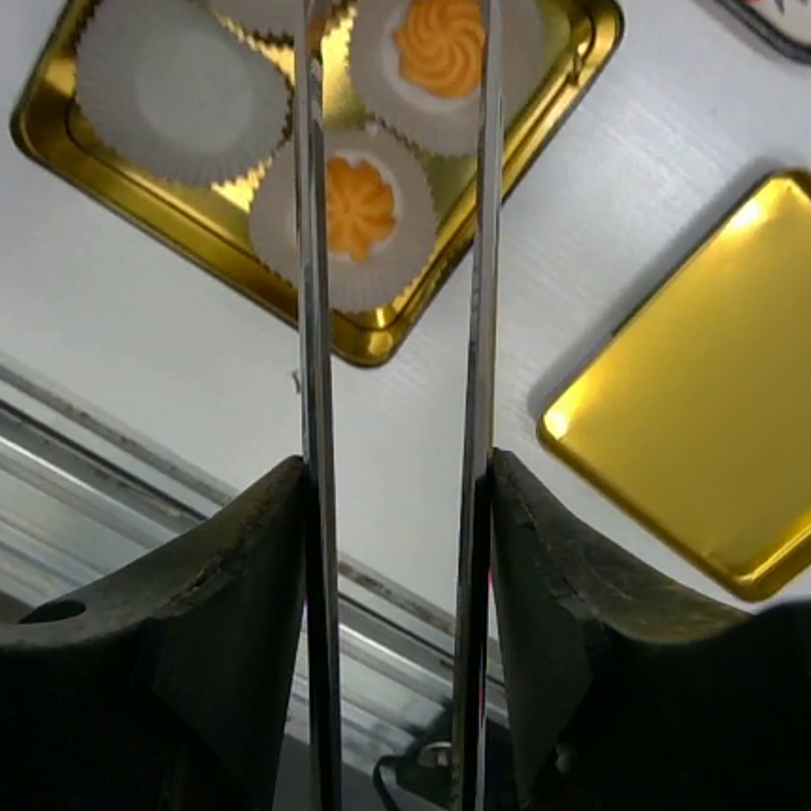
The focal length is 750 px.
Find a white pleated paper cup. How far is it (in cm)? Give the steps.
Pixel: (178, 95)
Edge pixels: (120, 156), (227, 28)
Span in pixels = sqrt((227 - 120)^2 + (156 - 28)^2) = 167 px
Real span: about 6.6 cm
Distance from the camera = focal length * real span / span in pixels = 750 * 6.6 / 167 = 29.6 cm
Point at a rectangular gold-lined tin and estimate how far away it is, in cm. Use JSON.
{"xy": [793, 378], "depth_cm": 37.5}
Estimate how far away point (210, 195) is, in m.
0.331
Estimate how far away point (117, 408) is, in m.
0.380
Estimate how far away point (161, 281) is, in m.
0.355
